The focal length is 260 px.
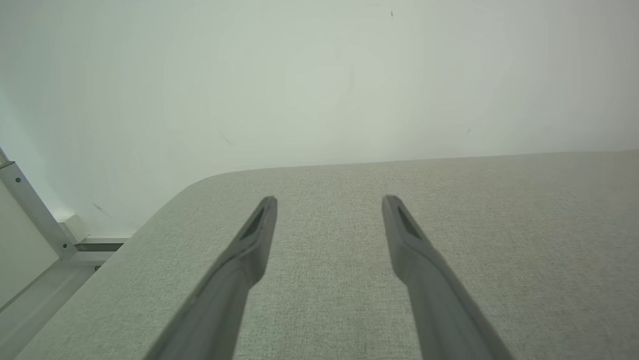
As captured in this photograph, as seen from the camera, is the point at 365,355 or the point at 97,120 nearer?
the point at 365,355

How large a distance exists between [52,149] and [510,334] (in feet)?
3.554

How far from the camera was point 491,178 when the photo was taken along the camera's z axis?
376mm

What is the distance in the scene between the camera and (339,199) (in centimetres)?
36.1

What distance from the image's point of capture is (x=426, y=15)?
0.526 metres

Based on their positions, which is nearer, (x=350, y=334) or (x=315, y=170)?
(x=350, y=334)

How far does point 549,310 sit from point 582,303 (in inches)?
1.20

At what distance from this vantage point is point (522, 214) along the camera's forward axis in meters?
0.291

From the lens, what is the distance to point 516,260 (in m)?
0.237

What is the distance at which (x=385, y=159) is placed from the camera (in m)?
0.664

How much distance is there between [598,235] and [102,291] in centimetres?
53.4

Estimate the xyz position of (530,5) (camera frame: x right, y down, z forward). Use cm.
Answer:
(41.5, -34.3, 50.0)

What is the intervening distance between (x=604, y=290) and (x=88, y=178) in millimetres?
1092

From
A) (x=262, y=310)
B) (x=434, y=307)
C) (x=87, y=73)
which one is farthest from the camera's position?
(x=87, y=73)

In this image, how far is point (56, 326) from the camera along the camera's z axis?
24.3cm

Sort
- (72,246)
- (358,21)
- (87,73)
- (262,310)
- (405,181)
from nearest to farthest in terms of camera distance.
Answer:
1. (262,310)
2. (405,181)
3. (358,21)
4. (87,73)
5. (72,246)

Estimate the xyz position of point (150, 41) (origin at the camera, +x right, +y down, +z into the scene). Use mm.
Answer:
(-374, -308, 596)

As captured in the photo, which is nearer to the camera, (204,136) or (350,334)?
(350,334)

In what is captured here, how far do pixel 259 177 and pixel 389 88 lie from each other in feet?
1.151

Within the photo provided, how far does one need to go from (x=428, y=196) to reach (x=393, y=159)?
32.9 cm

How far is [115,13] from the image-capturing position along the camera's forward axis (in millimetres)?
577

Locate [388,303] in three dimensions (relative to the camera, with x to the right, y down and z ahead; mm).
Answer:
(60, 106, 217)

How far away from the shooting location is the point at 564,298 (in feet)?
0.651
